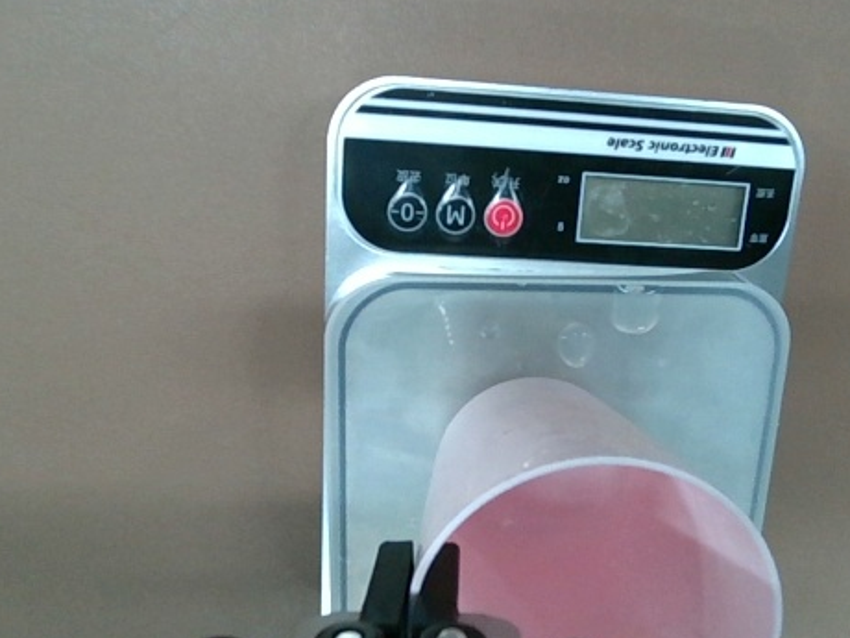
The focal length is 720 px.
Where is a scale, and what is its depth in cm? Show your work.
Position in the image: (594, 243)
Opposite edges: (326, 344), (786, 351)
Span in pixels = sqrt((786 - 326)^2 + (351 - 344)^2) = 460 px
True span: about 14.3 cm
Distance from the camera = focal length * true span / span in pixels = 720 * 14.3 / 460 = 22.4 cm
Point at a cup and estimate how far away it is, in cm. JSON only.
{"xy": [586, 531], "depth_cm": 21.4}
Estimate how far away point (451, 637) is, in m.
0.12
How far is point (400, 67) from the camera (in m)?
0.22
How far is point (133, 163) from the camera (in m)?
0.22
